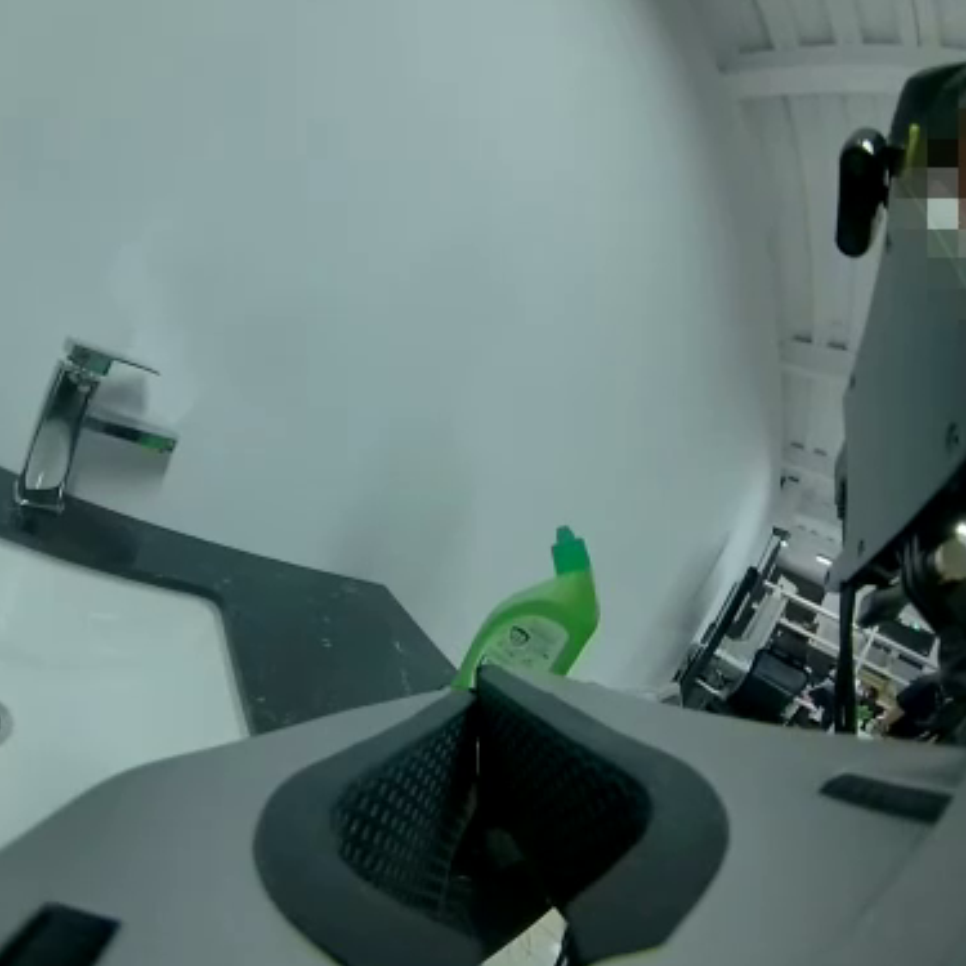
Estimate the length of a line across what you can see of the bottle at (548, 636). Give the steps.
Physical size ≈ 8.0 cm
Edge pixels: (504, 603), (578, 658)
Size in pixels = √((578 - 504)² + (658 - 603)²) = 92 px
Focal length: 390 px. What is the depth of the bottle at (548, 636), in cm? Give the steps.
Depth = focal length × physical size / size in pixels = 390 × 8.0 / 92 = 33.9 cm
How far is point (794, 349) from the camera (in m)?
2.026
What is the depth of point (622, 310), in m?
0.838
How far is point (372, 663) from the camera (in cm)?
40.4
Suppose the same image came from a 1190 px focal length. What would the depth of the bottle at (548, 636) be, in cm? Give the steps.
Depth = focal length × physical size / size in pixels = 1190 × 8.0 / 92 = 103.5 cm
